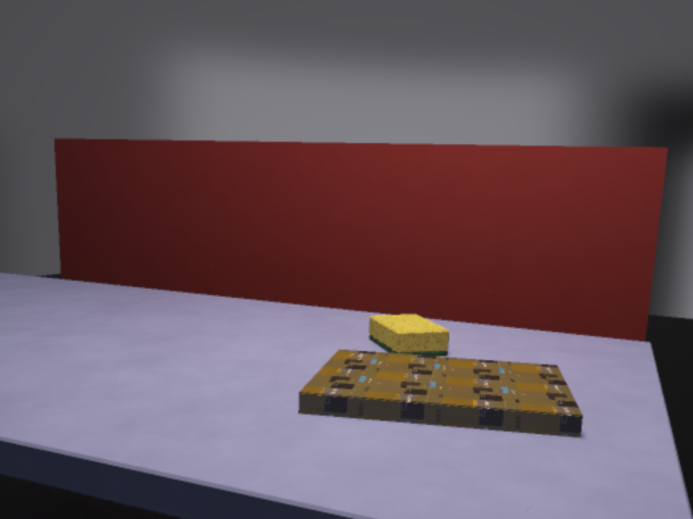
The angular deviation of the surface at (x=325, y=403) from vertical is 1°.
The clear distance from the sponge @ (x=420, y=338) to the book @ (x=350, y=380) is 2.0 in.
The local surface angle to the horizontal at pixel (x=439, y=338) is 88°.
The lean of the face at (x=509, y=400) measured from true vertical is 90°.
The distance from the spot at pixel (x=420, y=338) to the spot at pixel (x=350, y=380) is 7.3 in.
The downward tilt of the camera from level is 6°.
